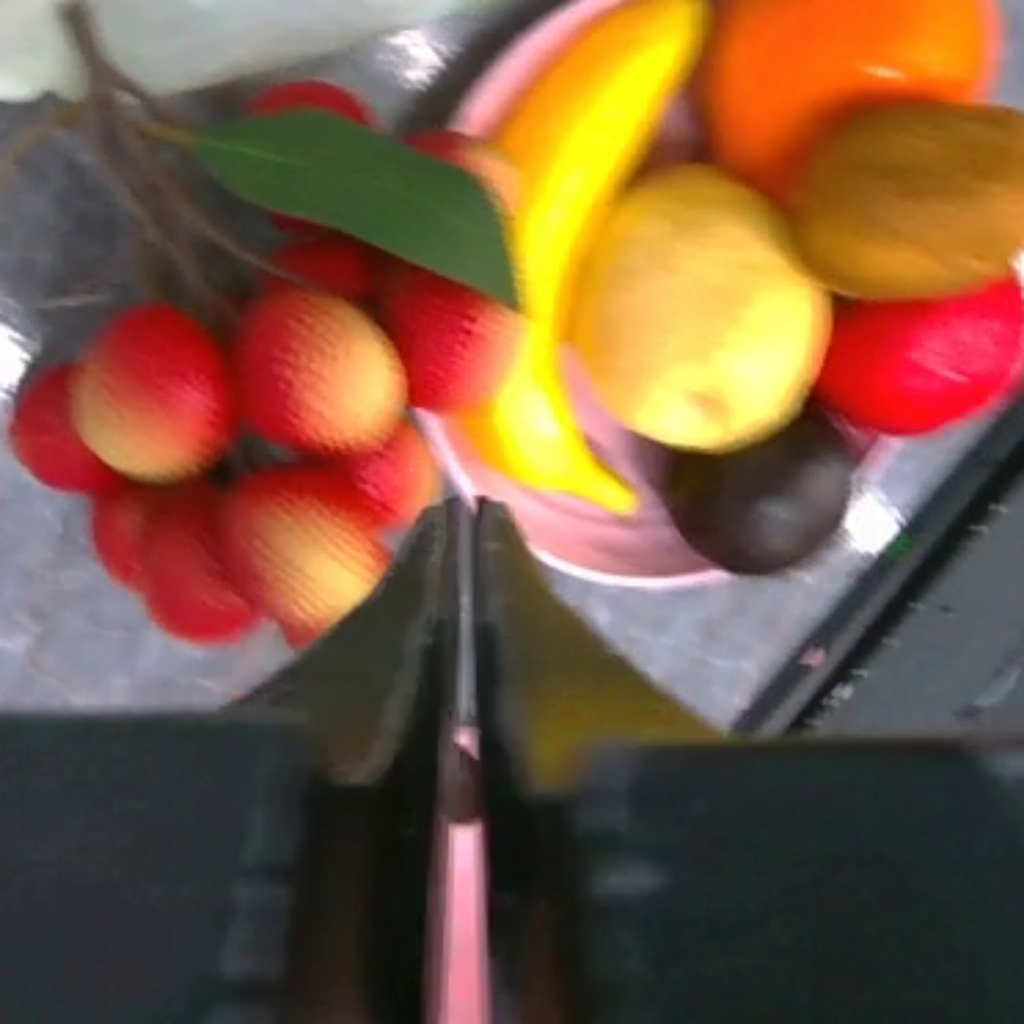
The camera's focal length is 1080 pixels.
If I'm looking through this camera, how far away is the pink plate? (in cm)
36.6 cm
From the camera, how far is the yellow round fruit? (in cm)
29.4 cm
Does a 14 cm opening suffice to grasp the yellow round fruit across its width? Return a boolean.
True
